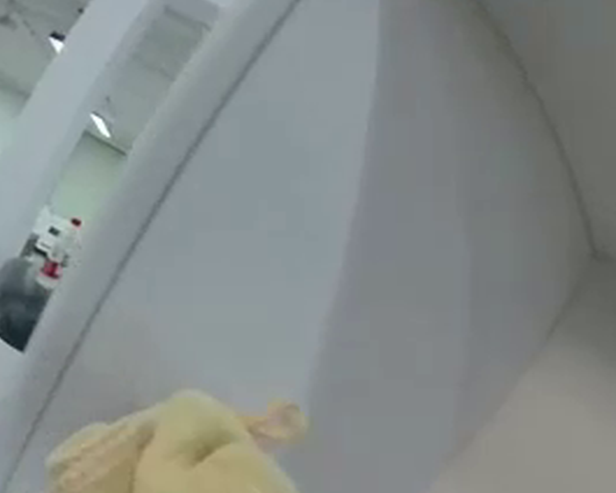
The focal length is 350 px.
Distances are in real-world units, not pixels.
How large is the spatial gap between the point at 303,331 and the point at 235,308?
3.0 cm

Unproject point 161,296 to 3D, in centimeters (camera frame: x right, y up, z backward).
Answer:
(-4.7, -1.5, -11.0)

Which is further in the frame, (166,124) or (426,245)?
(426,245)

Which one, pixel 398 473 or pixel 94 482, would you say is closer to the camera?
pixel 94 482

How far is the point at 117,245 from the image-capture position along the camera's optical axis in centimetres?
10.2

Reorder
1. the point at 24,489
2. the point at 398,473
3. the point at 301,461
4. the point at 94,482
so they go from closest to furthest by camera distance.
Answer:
the point at 94,482, the point at 24,489, the point at 301,461, the point at 398,473

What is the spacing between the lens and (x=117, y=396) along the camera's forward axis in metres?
0.106

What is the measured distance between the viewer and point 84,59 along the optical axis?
125.0 centimetres

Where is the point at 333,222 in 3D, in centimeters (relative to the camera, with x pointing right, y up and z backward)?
(0.9, 0.9, -13.8)

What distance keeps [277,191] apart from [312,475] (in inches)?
5.40

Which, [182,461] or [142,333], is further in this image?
[142,333]

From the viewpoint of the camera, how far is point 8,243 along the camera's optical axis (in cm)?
110.3

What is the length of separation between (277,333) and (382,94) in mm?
96

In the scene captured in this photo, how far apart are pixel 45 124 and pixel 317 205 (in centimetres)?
152.9

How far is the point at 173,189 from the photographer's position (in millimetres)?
109

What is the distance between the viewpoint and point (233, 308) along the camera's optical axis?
12.4cm

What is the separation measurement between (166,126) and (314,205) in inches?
2.21

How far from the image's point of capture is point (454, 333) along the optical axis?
0.182 m

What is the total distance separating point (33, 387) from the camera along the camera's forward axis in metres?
0.090

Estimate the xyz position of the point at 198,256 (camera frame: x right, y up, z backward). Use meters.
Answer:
(-0.035, -0.002, -0.115)

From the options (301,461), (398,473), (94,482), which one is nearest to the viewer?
(94,482)

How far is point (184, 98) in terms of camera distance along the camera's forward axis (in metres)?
0.108

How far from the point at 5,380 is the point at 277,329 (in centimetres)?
91.2
